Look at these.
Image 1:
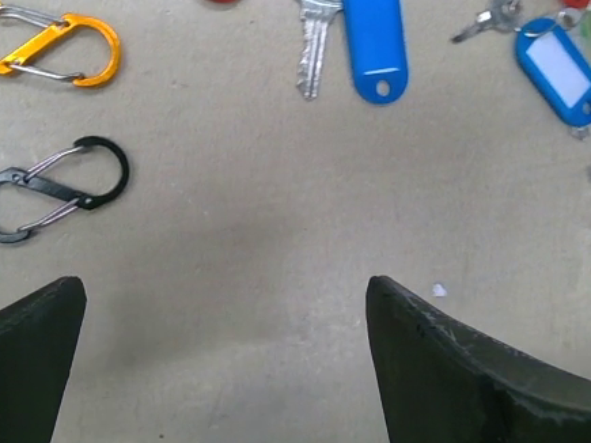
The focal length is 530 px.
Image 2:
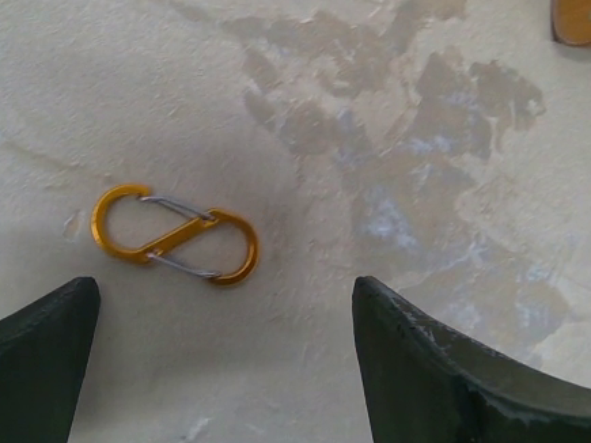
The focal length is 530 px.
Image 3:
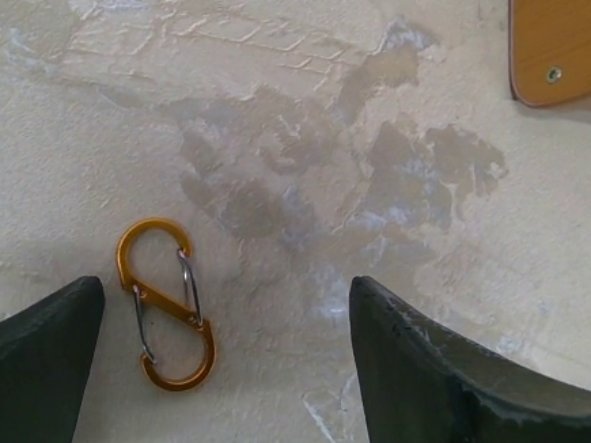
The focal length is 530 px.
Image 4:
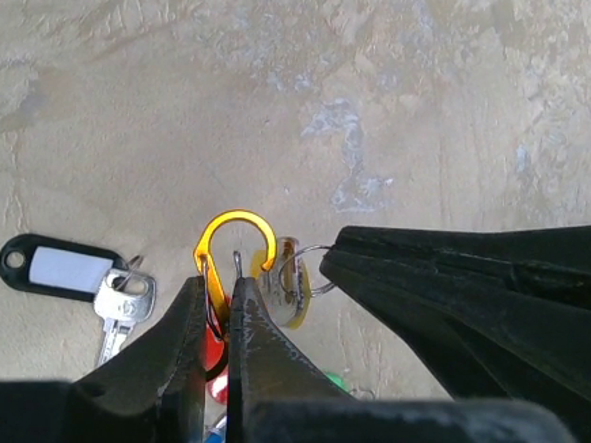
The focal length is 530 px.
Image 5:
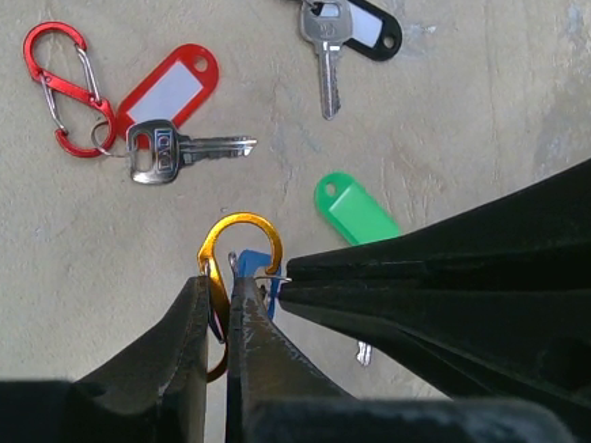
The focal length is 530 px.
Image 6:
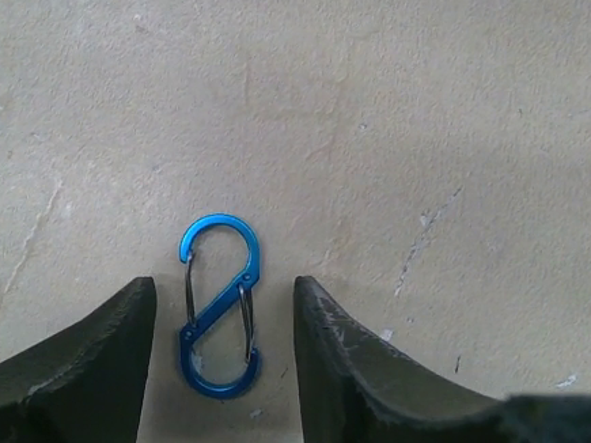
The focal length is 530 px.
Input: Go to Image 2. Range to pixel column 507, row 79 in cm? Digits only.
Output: 21.2
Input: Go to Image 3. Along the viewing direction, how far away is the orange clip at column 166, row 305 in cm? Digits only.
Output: 15.6
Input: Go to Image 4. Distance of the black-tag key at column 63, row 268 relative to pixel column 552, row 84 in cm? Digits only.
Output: 29.3
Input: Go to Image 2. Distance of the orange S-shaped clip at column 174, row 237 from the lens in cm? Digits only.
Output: 15.8
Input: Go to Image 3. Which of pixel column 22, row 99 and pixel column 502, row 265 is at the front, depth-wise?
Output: pixel column 22, row 99
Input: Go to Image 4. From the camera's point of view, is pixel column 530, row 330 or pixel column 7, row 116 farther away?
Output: pixel column 7, row 116
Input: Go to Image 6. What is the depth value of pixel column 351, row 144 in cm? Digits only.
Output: 15.4
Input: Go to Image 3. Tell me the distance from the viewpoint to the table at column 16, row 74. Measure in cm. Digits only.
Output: 14.5
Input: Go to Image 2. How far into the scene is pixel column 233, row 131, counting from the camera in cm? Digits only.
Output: 16.8
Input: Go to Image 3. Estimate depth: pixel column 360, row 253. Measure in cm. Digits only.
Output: 18.4
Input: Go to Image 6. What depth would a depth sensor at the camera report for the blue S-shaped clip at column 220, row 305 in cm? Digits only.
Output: 15.0
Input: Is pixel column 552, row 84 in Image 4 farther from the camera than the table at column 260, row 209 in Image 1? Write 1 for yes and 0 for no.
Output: 1
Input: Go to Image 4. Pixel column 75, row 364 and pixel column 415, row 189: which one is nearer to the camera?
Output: pixel column 75, row 364
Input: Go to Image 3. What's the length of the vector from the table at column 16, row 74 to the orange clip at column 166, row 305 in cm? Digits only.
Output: 8.1
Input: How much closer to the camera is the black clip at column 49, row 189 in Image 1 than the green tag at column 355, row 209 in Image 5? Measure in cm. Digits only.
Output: 7.2
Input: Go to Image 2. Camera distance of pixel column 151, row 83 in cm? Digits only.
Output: 15.7
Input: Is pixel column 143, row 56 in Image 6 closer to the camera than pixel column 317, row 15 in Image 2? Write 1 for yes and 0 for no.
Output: 1
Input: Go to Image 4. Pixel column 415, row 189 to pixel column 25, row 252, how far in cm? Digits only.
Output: 18.7
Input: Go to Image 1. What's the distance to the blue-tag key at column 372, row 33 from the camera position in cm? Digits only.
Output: 18.8
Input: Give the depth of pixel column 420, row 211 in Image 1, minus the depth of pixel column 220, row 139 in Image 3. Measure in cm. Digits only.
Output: 3.7
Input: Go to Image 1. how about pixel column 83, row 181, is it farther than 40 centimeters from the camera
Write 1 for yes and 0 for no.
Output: 0
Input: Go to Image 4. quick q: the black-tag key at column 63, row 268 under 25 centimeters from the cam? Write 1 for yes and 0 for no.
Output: 1
